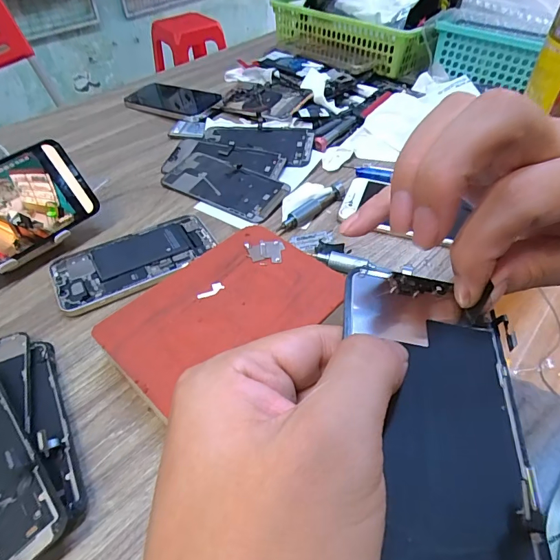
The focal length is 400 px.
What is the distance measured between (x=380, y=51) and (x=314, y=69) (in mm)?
113

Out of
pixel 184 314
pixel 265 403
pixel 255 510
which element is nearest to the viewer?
pixel 255 510

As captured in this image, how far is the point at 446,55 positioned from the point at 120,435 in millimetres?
629

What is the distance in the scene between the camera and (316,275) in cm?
31.5

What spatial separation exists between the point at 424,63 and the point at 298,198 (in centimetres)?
43.0

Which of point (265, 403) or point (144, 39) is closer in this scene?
point (265, 403)

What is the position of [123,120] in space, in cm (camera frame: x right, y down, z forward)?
(-22.3, -22.7, 57.7)

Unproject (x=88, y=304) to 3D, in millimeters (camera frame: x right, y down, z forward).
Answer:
(-161, 21, 341)

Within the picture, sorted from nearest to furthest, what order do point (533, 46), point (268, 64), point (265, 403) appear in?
1. point (265, 403)
2. point (533, 46)
3. point (268, 64)

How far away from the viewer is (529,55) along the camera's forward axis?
20.47 inches

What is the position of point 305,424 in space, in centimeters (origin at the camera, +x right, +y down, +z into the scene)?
(0.7, 3.9, 10.8)

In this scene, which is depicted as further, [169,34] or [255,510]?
[169,34]

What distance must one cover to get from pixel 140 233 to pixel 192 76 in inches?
15.88

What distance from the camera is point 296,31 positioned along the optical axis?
0.705 meters

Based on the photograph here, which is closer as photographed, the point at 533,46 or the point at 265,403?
the point at 265,403

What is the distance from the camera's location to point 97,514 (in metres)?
0.240

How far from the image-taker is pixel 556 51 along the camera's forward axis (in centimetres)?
38.8

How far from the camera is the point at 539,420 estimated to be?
407 mm

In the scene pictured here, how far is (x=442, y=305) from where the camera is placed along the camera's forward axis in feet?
0.622

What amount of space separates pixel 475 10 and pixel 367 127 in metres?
0.220

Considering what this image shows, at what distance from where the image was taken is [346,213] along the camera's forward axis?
0.413 m

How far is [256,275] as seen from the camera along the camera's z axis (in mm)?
315
